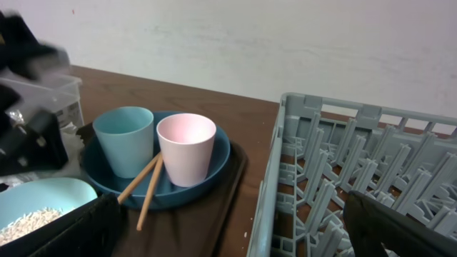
Laterally, the dark-blue dish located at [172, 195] lies away from the gripper tips by 6.3 centimeters to the left.
The hand is nearer to either the pink cup located at [186, 129] or the light-blue cup located at [124, 125], and that one is the pink cup.
Counting only the direction the gripper points, the dark-blue dish is ahead of the jaw tips by 13.7 centimeters.
